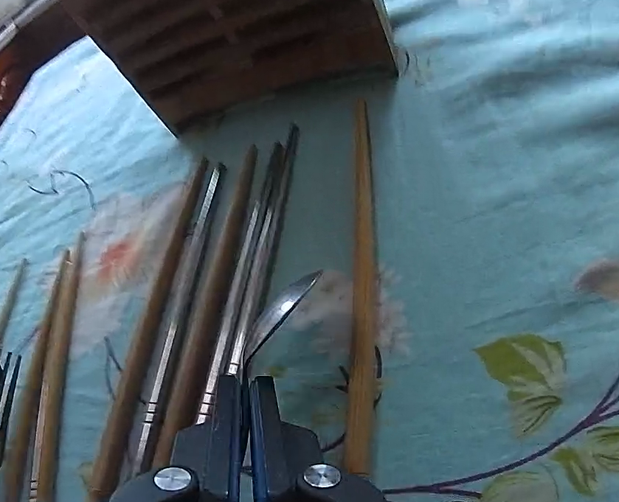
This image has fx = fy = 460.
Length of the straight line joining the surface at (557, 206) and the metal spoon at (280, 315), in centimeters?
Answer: 10.3
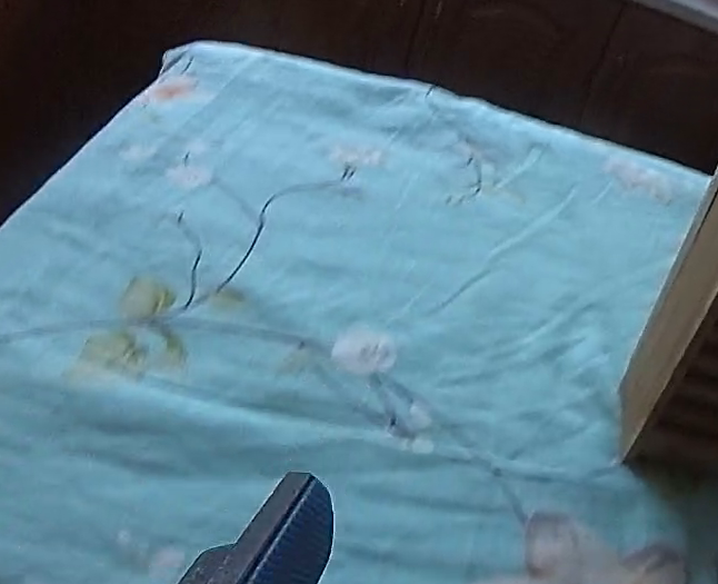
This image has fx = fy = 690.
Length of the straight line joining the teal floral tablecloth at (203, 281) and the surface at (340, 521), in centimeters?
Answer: 14.8
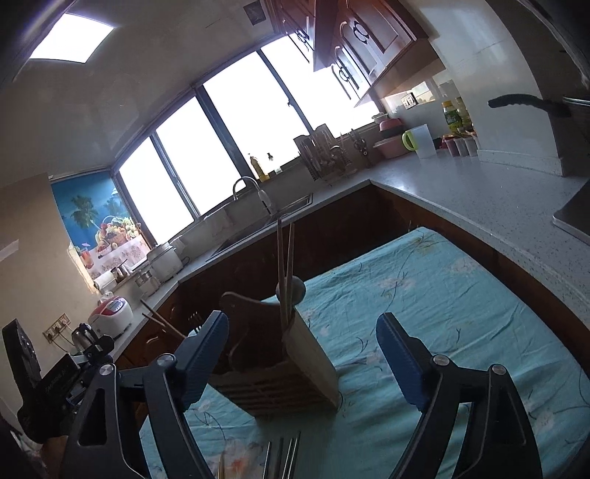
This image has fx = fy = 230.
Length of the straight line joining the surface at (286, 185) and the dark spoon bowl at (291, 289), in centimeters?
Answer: 153.9
